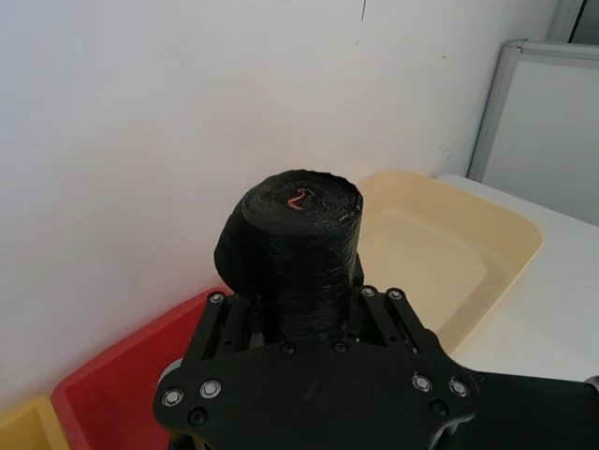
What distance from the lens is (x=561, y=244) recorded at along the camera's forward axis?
65.5cm

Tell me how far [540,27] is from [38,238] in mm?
1168

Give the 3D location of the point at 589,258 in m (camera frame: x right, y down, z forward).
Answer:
(0.500, 0.054, 0.627)

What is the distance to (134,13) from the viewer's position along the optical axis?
0.270 m

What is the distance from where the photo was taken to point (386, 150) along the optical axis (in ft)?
1.990

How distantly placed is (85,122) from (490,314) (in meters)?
0.520

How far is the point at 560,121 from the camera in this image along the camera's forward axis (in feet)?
2.563

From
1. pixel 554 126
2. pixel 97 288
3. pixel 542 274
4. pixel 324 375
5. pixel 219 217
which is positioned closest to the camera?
pixel 324 375

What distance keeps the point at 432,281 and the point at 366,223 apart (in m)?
0.147

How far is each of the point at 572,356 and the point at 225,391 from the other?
51.7cm

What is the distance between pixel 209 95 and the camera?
1.121 ft

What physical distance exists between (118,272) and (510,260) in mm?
525

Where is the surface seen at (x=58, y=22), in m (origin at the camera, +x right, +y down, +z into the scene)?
(-0.159, -0.135, 0.241)

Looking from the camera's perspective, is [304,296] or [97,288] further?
[97,288]

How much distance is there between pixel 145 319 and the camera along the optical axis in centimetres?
39.1

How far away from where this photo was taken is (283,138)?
1.407 feet

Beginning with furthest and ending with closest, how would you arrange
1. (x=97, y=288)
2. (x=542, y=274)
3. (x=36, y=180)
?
(x=542, y=274), (x=97, y=288), (x=36, y=180)

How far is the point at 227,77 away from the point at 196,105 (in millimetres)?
42

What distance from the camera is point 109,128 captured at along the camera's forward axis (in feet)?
0.952

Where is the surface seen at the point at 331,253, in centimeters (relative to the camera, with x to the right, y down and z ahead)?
(1.1, 0.9, 11.9)

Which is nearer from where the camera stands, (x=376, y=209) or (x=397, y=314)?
(x=397, y=314)

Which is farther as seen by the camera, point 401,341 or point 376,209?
point 376,209

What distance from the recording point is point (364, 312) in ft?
0.494
